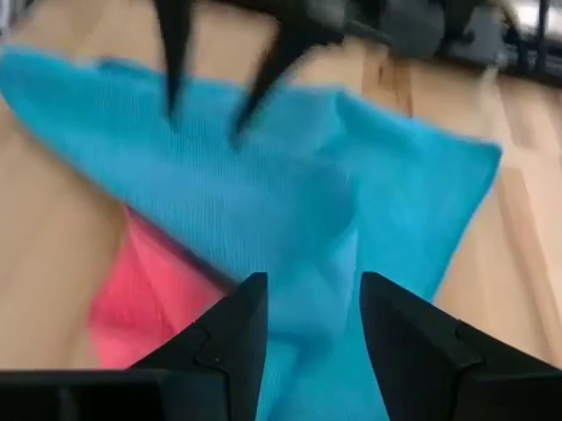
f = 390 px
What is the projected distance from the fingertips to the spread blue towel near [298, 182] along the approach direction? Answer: Approx. 14.4 cm.
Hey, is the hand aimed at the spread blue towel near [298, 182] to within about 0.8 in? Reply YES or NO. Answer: YES.
